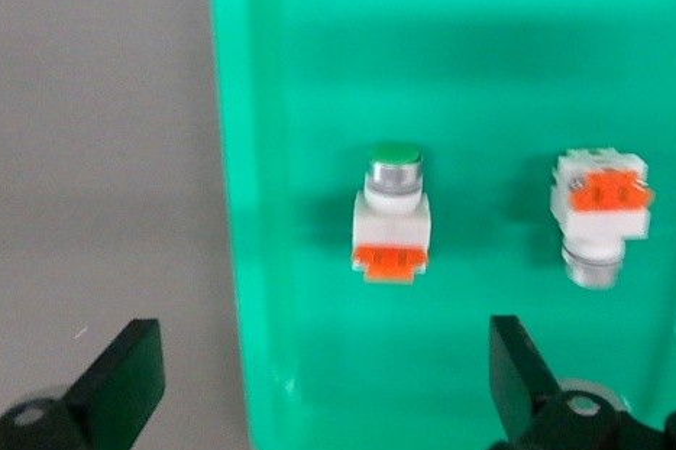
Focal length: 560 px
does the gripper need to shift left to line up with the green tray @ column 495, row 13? Nope
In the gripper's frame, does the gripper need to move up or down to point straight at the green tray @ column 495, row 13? Up
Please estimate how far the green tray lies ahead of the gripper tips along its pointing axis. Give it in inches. ~3.9 inches
